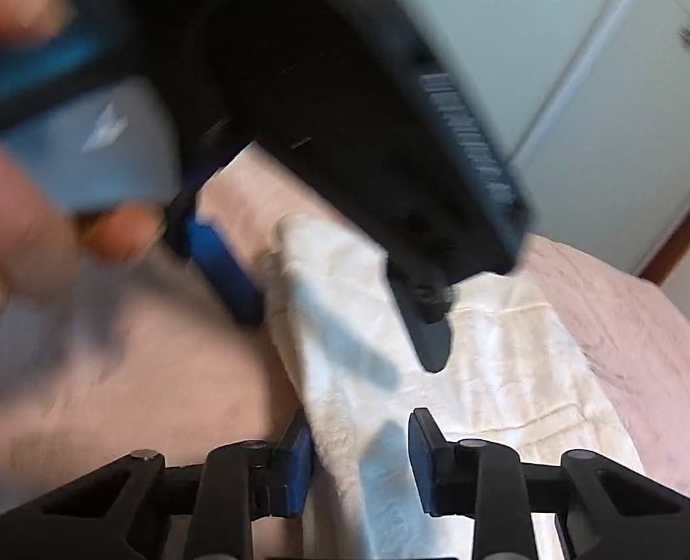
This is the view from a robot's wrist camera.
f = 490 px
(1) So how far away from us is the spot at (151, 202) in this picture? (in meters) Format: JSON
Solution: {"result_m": 0.105}
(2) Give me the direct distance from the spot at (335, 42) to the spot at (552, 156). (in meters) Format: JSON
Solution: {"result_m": 1.019}
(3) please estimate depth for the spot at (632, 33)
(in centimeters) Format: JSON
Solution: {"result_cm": 82.6}
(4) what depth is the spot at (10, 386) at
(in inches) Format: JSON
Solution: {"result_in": 5.4}
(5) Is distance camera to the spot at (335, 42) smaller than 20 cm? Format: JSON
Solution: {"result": true}
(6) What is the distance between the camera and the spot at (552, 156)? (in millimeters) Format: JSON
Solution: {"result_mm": 978}
